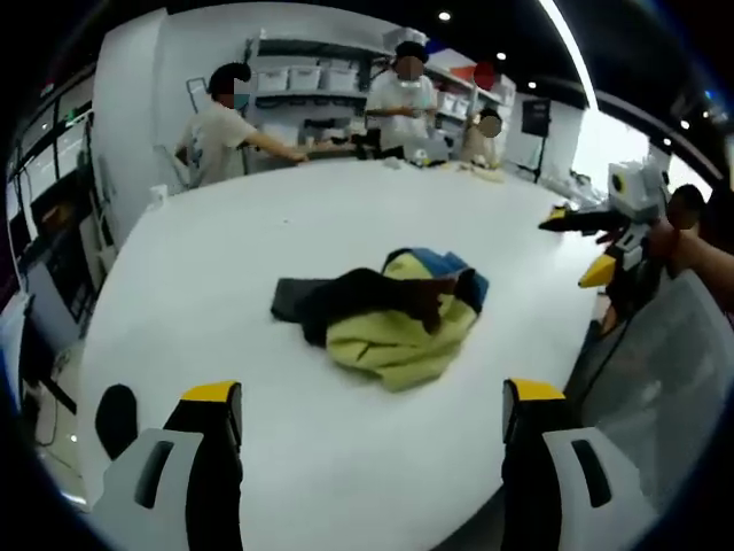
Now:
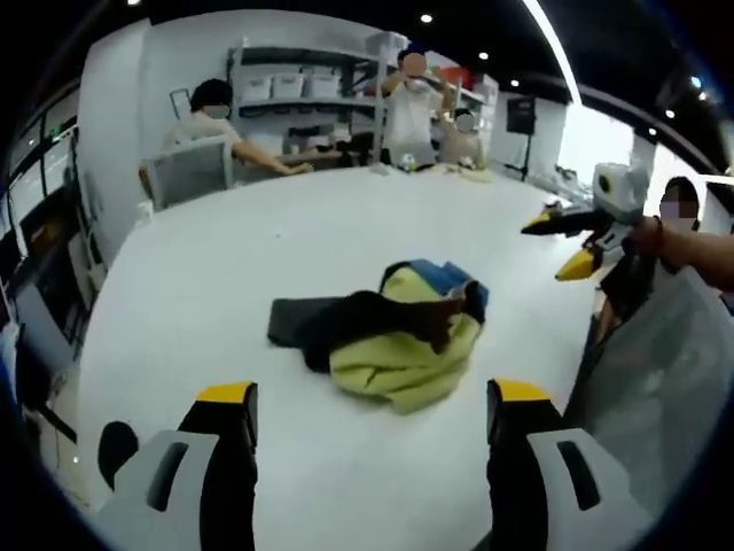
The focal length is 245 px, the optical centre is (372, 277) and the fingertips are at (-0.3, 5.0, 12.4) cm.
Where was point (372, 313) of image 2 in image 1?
[368, 290]
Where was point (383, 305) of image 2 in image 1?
[378, 282]
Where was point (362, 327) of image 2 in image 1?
[359, 304]
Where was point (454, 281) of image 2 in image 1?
[453, 269]
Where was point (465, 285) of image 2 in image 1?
[460, 271]
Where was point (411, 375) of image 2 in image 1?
[401, 353]
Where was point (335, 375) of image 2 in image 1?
[330, 349]
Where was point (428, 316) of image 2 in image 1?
[420, 294]
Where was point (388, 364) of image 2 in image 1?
[380, 340]
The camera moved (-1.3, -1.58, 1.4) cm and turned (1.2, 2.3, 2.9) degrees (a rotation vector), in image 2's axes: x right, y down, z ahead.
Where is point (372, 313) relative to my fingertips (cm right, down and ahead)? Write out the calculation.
In image 1: (368, 290)
Lens distortion: too large to triangulate
Depth ≈ 23.9 cm
Right of the camera = (x - centre x) × depth / focal length = (372 - 372) × 23.9 / 245 = 0.0 cm
Down from the camera = (y - centre y) × depth / focal length = (313 - 277) × 23.9 / 245 = 3.5 cm
From the fingertips = (right, down, depth) - fingertips = (0.0, 3.5, 23.9) - (-0.3, 5.0, 12.4) = (0.3, -1.5, 11.5) cm
Would the fingertips close on that exact spot? no
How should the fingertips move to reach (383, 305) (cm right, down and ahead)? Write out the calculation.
In image 1: (378, 282)
Lens distortion: small
With the camera's turn undone = (378, 282) rotated by (-1.2, -2.3, -2.9) degrees = (369, 287)
Parallax in y = 287 - 305 = -18 px
Pixels from centre = 287 - 277 = 10 px
Depth = (focal length × move down - pixels from centre × move ahead) / parallax = (245 × (-1.58) - 10 × 1.4) / (-18) = (-387.1 - 14) / (-18) = -401.1 / (-18) = 22.3 cm
Right of the camera = (x - centre x) × depth / focal length = (383 - 372) × 22.3 / 245 = 1.0 cm
Down from the camera = (y - centre y) × depth / focal length = (305 - 277) × 22.3 / 245 = 2.5 cm
From the fingertips = (right, down, depth) - fingertips = (1.0, 2.5, 22.3) - (-0.3, 5.0, 12.4) = (1.3, -2.5, 9.9) cm
Would the fingertips close on that exact spot? no
